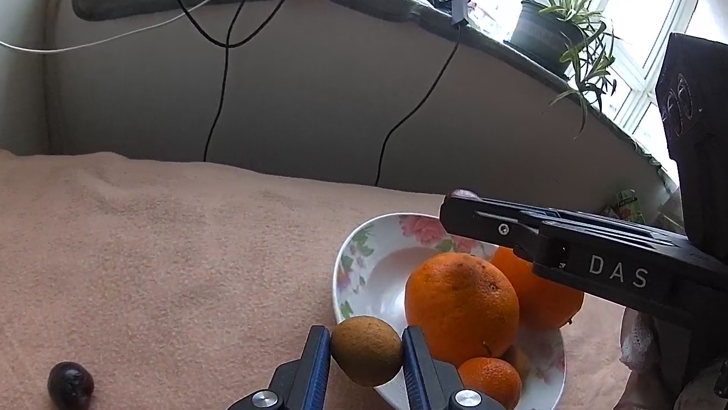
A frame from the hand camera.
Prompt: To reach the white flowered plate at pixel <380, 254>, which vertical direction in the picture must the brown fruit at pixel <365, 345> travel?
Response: Up

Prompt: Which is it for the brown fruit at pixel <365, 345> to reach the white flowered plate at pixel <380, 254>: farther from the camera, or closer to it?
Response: Farther

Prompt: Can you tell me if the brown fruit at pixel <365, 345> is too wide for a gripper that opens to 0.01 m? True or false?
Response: True

